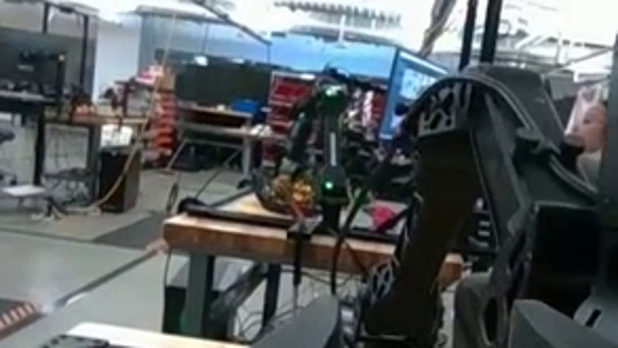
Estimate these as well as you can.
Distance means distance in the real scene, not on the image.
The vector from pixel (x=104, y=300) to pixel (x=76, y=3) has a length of 313 cm.
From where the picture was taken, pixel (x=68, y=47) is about 587 cm away.
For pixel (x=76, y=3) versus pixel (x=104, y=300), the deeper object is pixel (x=76, y=3).
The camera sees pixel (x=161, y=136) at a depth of 591 cm.
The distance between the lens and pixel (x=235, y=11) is 573 cm.
